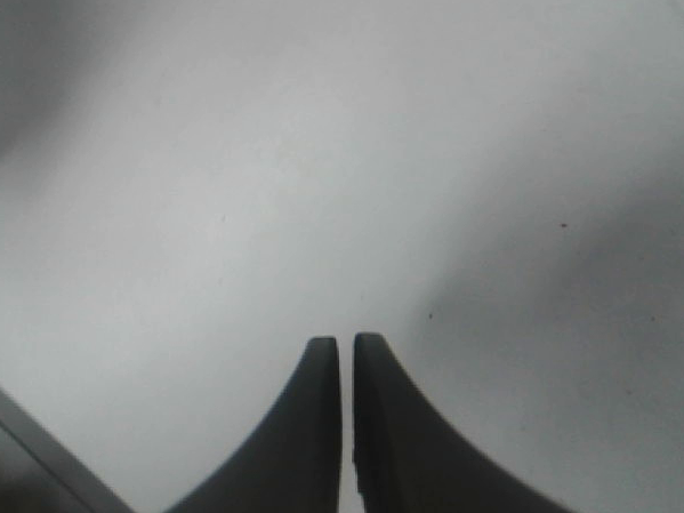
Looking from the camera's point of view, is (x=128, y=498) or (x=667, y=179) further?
(x=128, y=498)

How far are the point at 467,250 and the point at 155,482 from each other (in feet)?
0.49

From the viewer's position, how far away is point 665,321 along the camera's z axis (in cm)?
19.0

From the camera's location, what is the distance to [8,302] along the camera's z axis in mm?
228

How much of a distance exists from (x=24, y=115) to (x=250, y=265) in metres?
0.11

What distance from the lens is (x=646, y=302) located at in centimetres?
19.0

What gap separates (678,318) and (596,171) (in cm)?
5.4

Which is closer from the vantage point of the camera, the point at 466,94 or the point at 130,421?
the point at 466,94

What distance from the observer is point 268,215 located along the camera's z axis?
8.06 inches

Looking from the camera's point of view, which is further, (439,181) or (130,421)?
(130,421)

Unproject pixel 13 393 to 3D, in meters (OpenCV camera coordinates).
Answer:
(-0.132, 0.055, 0.233)

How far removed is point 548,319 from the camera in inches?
7.67

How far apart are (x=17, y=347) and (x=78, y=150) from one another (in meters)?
0.08

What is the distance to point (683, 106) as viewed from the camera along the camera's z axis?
18.0 cm

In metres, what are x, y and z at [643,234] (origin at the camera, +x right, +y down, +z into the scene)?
(0.097, -0.007, 0.187)

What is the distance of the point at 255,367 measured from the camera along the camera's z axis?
0.21 meters

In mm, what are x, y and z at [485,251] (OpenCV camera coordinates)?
(49, -2, 195)

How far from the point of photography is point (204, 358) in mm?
216

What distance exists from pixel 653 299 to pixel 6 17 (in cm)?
25.4

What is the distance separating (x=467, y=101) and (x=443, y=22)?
27 millimetres

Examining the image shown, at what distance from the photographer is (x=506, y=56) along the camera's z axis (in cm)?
18.5
